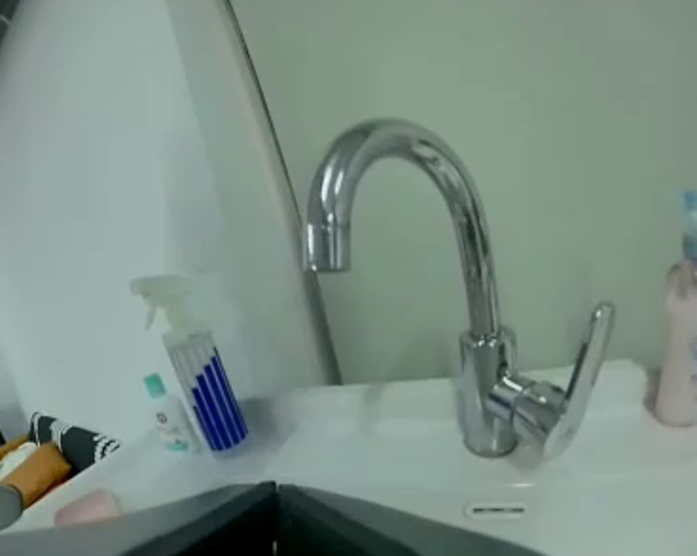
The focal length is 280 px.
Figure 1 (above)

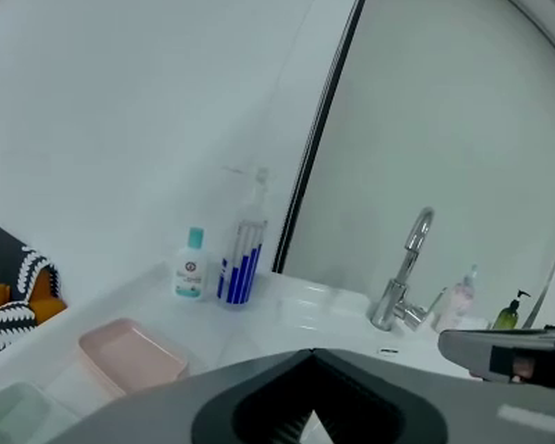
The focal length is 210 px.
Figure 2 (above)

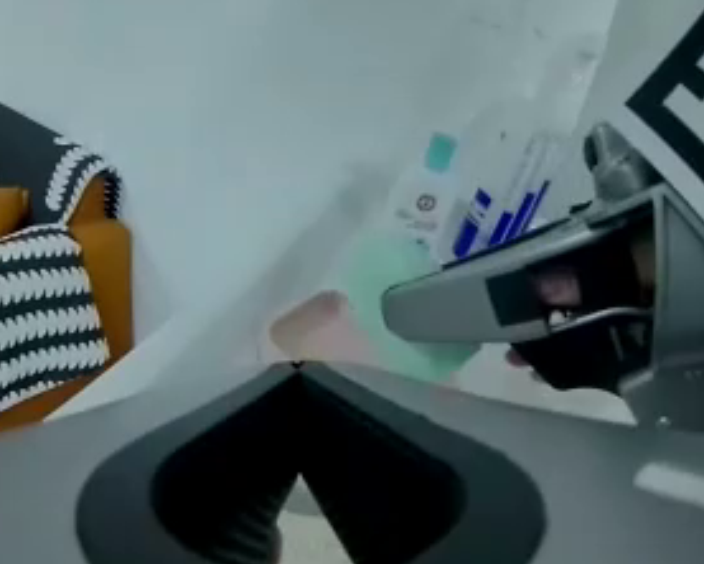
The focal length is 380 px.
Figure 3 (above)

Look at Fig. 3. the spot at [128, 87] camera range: 0.517 metres
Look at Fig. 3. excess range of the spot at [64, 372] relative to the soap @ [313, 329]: 0.286 metres
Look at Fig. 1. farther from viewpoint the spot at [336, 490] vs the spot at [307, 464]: the spot at [307, 464]
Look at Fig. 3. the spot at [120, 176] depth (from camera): 0.620 metres
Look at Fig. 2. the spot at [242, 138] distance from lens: 0.428 metres
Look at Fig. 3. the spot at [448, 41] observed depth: 0.364 metres
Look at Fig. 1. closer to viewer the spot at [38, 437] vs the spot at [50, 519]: the spot at [50, 519]
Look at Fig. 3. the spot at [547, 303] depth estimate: 0.139 metres
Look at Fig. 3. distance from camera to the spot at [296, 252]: 0.316 metres
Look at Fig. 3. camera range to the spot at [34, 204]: 0.595 metres
